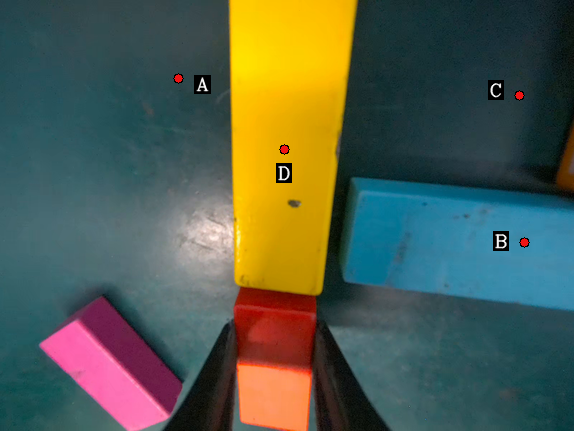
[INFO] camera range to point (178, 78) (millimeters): 75
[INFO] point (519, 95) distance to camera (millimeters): 74
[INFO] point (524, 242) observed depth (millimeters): 75
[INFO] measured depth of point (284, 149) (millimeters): 69
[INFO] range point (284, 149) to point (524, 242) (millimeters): 74
